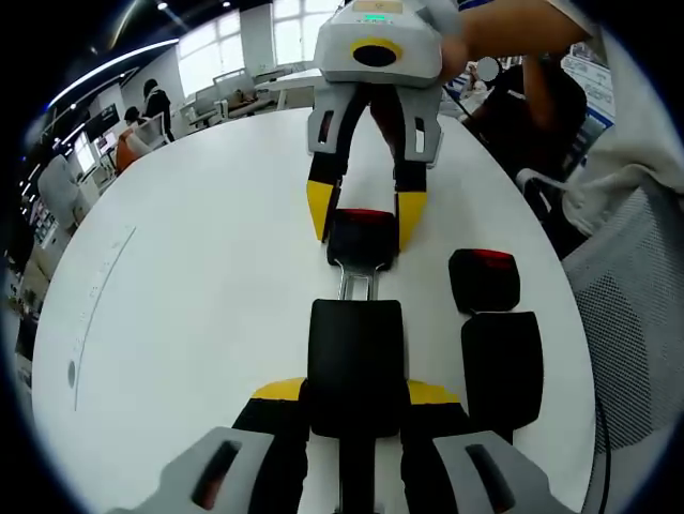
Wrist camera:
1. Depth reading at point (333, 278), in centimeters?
16.7
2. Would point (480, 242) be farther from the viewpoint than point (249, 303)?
Yes.
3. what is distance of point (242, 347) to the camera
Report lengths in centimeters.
13.6
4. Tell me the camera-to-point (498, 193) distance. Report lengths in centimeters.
24.0
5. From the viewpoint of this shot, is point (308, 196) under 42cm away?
Yes.
